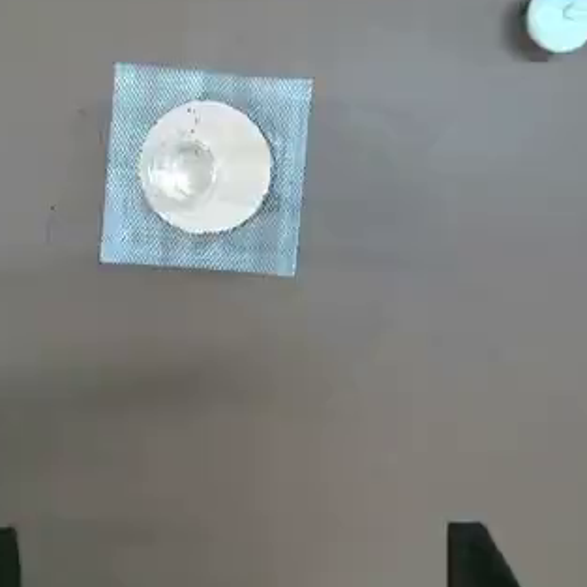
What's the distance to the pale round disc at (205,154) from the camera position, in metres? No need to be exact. 0.45 metres
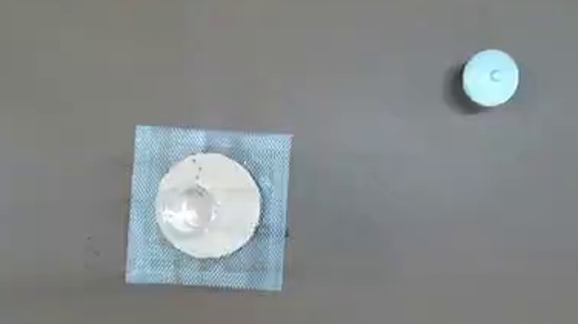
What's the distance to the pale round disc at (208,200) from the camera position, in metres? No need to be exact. 0.47 metres
